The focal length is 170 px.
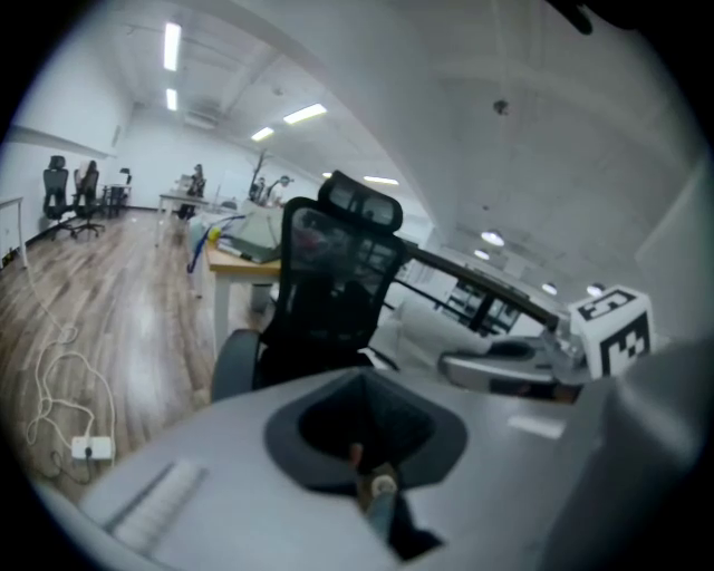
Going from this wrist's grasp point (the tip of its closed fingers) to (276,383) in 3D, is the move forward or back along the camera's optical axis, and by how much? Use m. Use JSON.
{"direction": "forward", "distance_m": 0.343}

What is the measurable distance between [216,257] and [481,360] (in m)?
0.635

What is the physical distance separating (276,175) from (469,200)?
542.2 cm

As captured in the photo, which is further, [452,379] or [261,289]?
[261,289]

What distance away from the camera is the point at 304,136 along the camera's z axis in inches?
131.25

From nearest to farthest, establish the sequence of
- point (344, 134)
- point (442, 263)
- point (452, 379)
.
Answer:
point (452, 379), point (442, 263), point (344, 134)

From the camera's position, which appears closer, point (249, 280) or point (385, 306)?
point (249, 280)

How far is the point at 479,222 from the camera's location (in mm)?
4066

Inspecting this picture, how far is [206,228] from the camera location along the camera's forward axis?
19.23 inches

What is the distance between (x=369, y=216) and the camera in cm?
62.5

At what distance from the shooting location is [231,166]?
350.2cm

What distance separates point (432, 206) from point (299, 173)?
4236 millimetres

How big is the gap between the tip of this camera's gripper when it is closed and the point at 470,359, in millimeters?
99

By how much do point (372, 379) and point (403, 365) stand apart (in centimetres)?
10.7

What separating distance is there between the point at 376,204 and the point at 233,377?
699 millimetres

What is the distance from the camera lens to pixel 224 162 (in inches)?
131.77

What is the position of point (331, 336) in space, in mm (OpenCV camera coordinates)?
(-102, 201, 653)

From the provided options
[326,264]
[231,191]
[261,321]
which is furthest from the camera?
[231,191]

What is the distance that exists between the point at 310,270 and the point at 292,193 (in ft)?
18.081

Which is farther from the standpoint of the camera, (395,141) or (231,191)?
(231,191)

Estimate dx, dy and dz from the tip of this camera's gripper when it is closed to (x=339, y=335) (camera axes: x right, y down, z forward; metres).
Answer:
(-0.080, 0.146, 0.558)

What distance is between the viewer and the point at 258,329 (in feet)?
4.001

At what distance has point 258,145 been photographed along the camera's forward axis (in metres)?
3.632

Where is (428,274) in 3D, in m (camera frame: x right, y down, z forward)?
(2.461, -0.402, 5.482)

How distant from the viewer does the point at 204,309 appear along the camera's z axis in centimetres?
111.8

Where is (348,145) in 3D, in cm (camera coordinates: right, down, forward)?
(-21.7, -352.6, 344.3)

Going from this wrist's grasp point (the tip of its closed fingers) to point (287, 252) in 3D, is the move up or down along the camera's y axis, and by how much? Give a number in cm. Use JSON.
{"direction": "up", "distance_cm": 16.5}
